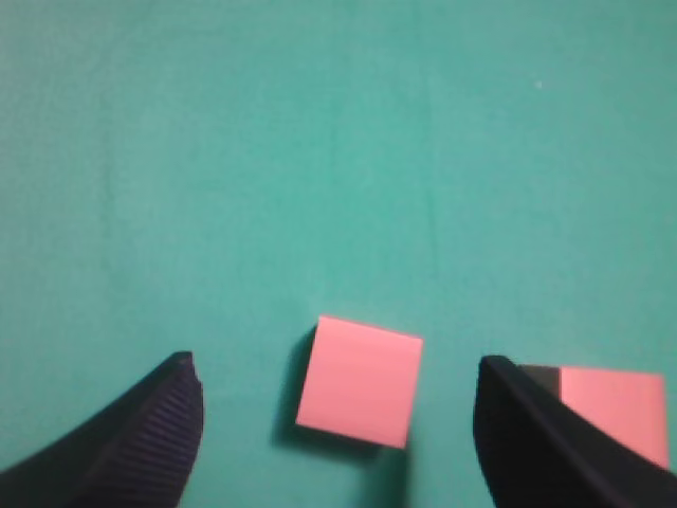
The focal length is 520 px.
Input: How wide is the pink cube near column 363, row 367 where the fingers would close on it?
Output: Around 2.9 centimeters
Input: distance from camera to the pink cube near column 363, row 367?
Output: Around 14.0 centimeters
